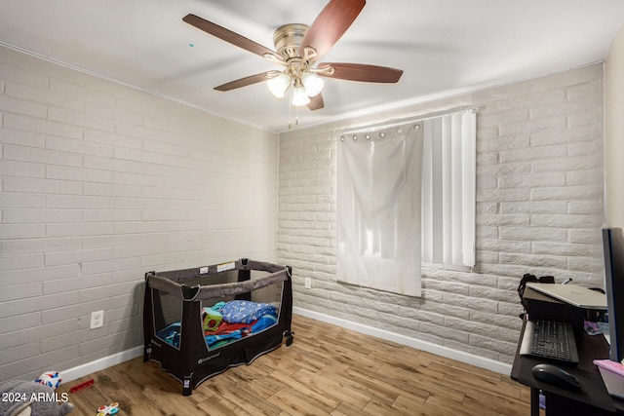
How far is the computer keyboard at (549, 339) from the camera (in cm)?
123.4
